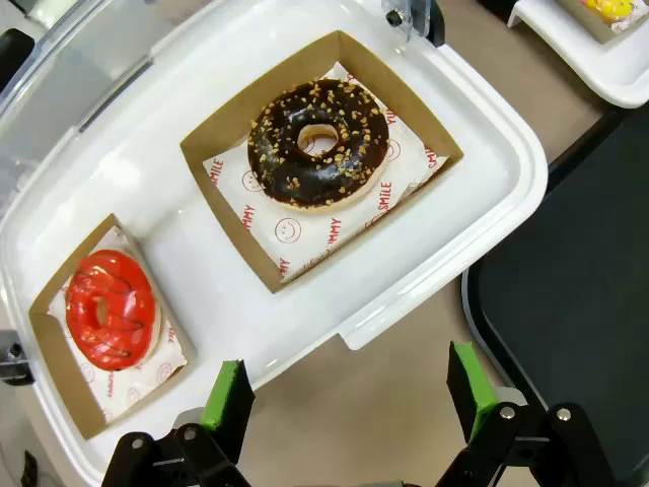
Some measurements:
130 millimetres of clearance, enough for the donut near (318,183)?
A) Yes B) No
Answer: A
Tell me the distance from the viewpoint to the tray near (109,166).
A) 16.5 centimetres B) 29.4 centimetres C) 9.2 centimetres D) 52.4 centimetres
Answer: B
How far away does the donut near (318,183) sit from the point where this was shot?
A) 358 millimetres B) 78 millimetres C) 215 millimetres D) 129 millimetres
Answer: C
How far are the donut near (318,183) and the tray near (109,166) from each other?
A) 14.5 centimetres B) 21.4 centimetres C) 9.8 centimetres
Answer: B
